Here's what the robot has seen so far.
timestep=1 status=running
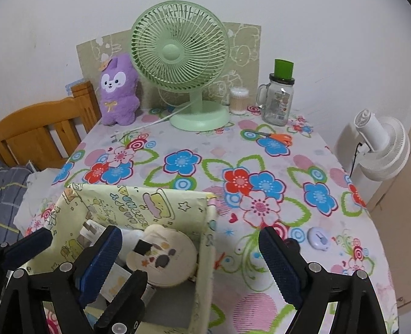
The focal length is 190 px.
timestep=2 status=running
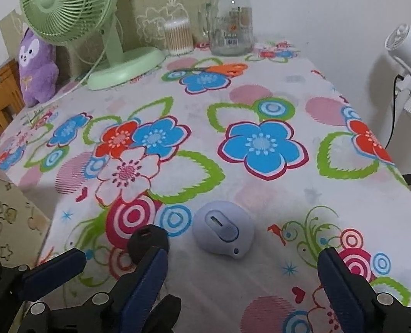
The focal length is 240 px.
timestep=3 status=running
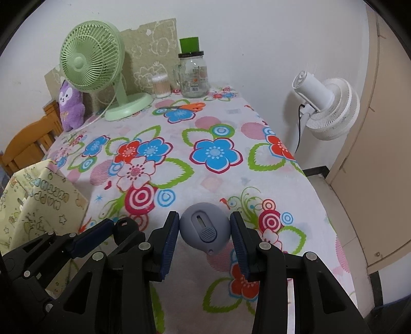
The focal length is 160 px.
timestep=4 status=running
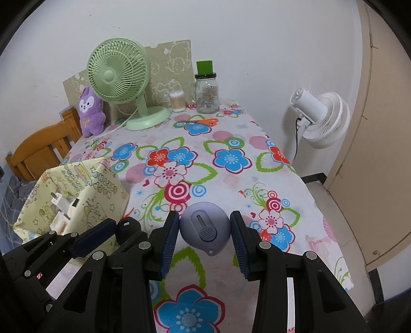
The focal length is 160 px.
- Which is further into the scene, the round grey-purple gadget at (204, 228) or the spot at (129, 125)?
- The spot at (129, 125), by depth.
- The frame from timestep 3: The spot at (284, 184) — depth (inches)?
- That's 7.7 inches.
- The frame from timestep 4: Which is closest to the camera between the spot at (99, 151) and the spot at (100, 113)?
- The spot at (99, 151) is nearer.
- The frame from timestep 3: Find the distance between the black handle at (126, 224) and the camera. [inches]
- Approximately 5.4 inches.
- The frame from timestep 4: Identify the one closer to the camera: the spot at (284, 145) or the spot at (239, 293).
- The spot at (239, 293), it seems.
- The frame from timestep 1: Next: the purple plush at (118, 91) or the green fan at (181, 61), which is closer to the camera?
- Pretty sure it's the green fan.
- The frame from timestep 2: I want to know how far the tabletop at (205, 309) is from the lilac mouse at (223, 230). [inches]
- That's roughly 2.1 inches.
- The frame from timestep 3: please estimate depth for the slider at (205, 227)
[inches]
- Approximately 4.4 inches.
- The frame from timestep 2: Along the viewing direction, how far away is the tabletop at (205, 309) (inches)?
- The tabletop at (205, 309) sits about 4.8 inches away.
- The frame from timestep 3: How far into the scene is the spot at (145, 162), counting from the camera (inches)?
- I'd say 9.8 inches.
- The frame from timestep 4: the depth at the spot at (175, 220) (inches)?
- That's 4.3 inches.
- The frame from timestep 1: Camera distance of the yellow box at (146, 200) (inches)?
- The depth is 8.0 inches.
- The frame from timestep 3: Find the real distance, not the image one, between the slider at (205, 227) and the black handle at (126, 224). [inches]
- roughly 3.2 inches
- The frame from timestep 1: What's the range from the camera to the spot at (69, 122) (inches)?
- 22.5 inches from the camera.
